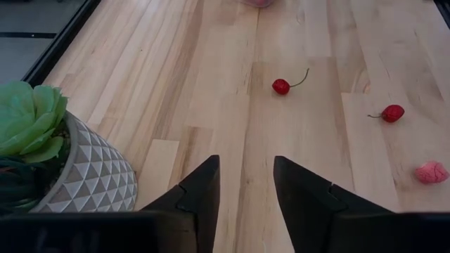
**Question:** gripper to the plant pot at (x=94, y=187) move?? left right up down fwd back
Report lengths in cm.
**Answer:** 13.4 centimetres left, 6.8 centimetres down and 8.3 centimetres forward

**Question:** How far must the end effector move forward until its tips are level with the red strawberry at (x=392, y=112) (cm)?
**Answer:** approx. 19.8 centimetres

**Question:** What lateral offset do the fingertips have to make up to be aligned with the red strawberry at (x=392, y=112) (cm)?
**Answer:** 21.4 centimetres right

